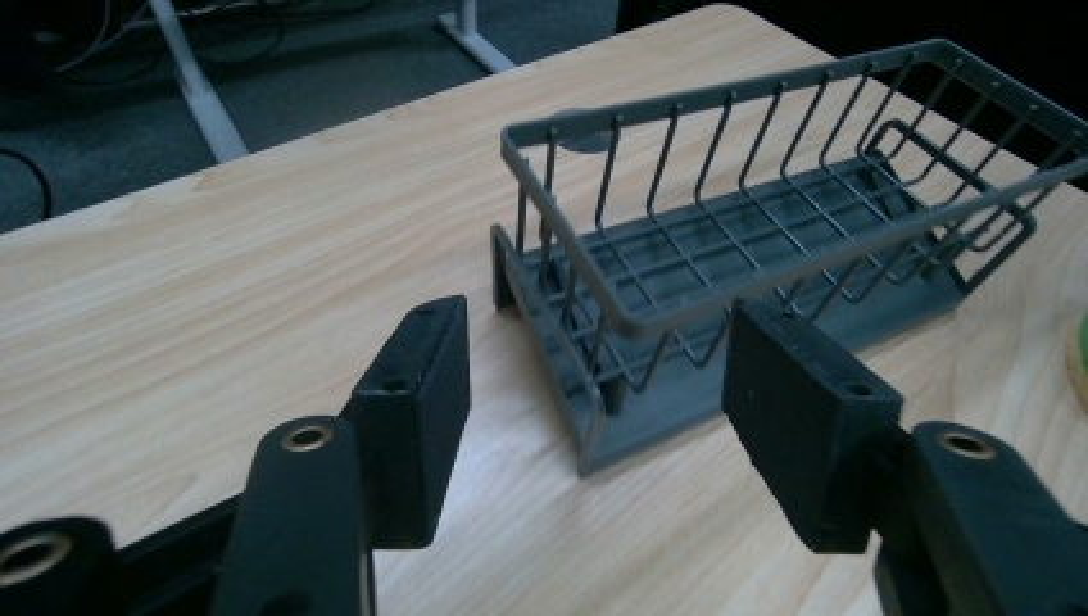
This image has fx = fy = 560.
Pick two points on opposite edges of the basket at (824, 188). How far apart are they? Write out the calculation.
Physical span ≈ 13.4 cm
Opposite edges: (730, 82), (850, 346)
Span in the image = √((850 − 730)² + (346 − 82)²) = 290 px
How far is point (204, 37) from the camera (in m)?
1.572
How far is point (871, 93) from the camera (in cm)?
42.9
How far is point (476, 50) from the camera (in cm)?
157.1
